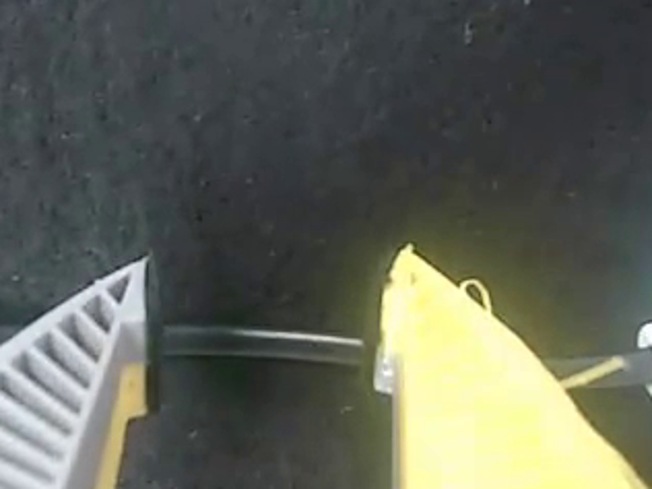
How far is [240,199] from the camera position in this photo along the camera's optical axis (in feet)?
0.453

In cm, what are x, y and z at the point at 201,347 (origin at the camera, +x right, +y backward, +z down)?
(-1.8, -13.9, 1.5)

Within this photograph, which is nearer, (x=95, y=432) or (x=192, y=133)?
(x=95, y=432)

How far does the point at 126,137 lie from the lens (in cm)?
13.5

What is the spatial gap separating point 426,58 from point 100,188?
52 mm

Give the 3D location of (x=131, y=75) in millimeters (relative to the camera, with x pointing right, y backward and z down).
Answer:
(-28, -134, -25)

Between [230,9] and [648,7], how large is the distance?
2.50 inches

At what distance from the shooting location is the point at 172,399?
0.458 feet

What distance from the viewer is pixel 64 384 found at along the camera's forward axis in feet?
0.330

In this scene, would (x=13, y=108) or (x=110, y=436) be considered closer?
(x=110, y=436)

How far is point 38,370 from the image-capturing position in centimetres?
10.3

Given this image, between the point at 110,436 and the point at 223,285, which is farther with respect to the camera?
the point at 223,285

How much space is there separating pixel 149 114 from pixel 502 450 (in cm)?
7.2

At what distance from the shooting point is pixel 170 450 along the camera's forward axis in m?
0.140

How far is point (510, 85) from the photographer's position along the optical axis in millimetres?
142

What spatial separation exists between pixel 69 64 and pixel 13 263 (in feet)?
0.098

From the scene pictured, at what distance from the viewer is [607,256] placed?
14.7cm

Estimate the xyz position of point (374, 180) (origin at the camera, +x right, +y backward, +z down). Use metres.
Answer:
(0.007, -0.141, -0.010)

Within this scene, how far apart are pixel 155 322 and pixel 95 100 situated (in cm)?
3.7

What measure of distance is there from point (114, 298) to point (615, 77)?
0.083m

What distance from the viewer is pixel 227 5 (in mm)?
135
